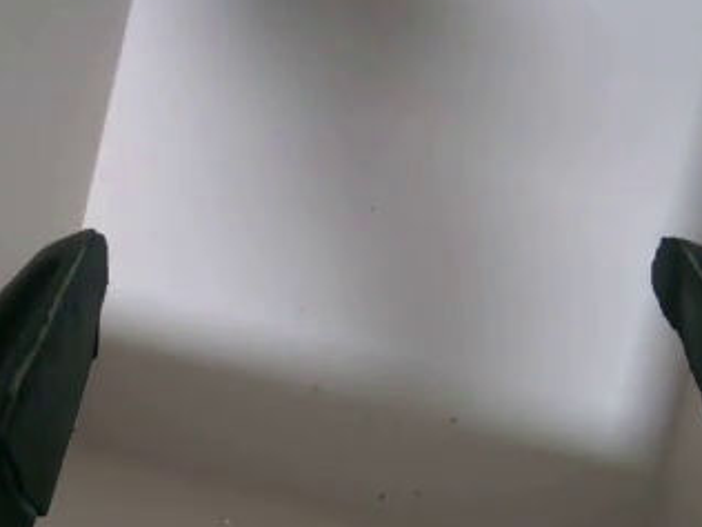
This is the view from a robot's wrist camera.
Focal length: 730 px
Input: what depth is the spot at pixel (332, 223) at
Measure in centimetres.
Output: Around 38.2 cm
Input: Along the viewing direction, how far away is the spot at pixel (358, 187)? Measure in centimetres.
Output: Around 38.0 cm
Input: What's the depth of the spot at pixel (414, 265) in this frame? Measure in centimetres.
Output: Around 38.2 cm
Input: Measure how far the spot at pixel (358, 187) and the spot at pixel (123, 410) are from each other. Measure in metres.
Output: Around 0.172 m
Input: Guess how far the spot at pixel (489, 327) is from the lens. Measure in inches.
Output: Around 15.1 in
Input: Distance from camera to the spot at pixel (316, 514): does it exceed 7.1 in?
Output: Yes
